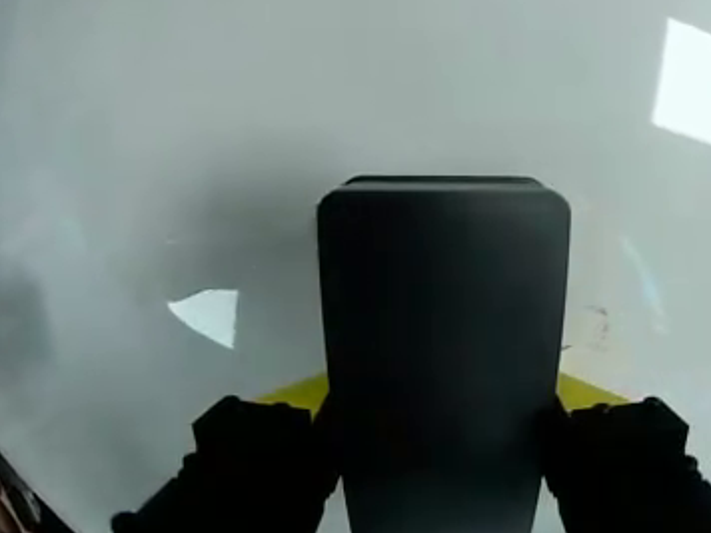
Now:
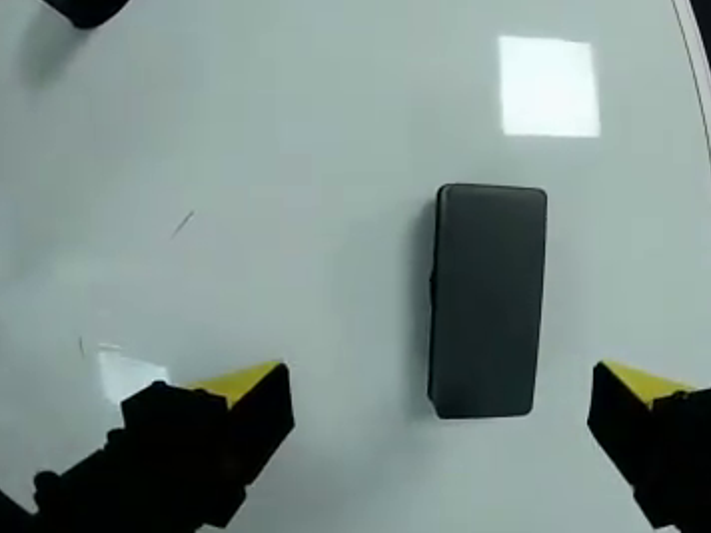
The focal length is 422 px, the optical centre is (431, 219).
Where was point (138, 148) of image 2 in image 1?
[458, 156]
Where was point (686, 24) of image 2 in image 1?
out of view
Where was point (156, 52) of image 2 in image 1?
out of view
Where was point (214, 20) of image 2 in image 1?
out of view
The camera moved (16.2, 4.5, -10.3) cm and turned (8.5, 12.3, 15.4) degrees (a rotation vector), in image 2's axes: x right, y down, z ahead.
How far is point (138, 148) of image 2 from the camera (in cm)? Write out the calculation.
In image 1: (458, 156)
Lens distortion: too large to triangulate
Depth by eye ≈ 21.1 cm
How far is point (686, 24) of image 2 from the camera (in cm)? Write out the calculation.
In image 1: out of view, so can't triangulate
Depth by eye ≈ 23.8 cm
